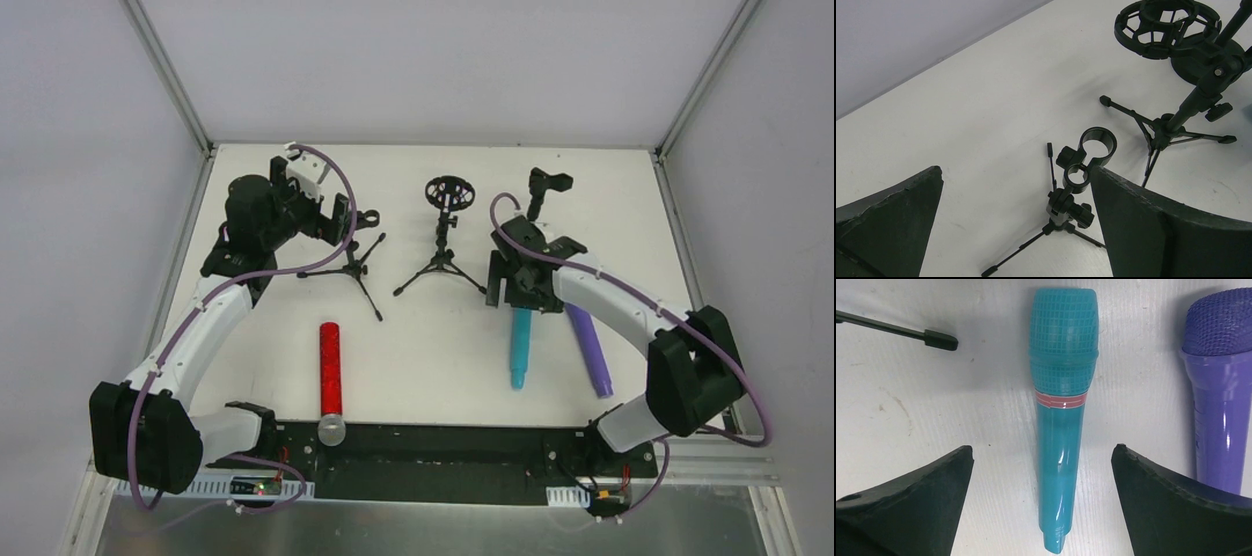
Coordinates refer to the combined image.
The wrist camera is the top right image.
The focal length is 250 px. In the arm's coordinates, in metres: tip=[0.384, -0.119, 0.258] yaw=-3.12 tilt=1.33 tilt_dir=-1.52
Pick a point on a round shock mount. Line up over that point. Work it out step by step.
Round shock mount: pixel (1165, 26)
Where the gripper would land: (1042, 224)
Error right in the picture ≈ 0.133 m
Error up in the picture ≈ 0.152 m
Picture right, in the arm's axes = (cos(yaw), sin(yaw)) = (cos(-3.12), sin(-3.12)) = (-1.000, -0.022)
Picture up, in the arm's axes = (-sin(yaw), cos(yaw)) = (0.022, -1.000)
Move = error right · picture right + error up · picture up = 0.133 · (-1.000, -0.022) + 0.152 · (0.022, -1.000) = (-0.130, -0.155) m
Target = tip + move = (0.384, -0.119) + (-0.130, -0.155) = (0.254, -0.274) m
Length of the move = √((-0.130)² + (-0.155)²) = 0.202 m
Lined up to begin with (within 0.02 m)? 0.202 ≥ 0.02, so no
